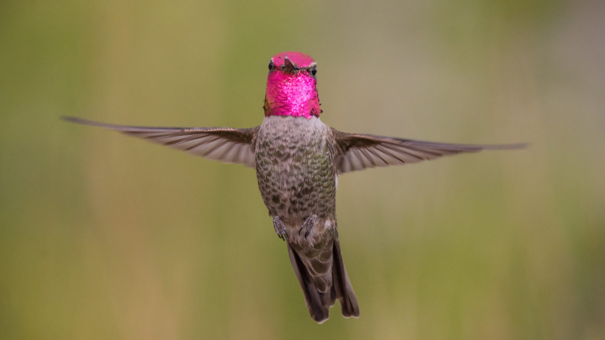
Operator: Range to the hovering hummingbird at [299, 171]?
A) 3.7 in B) 7.9 in
Robot: B
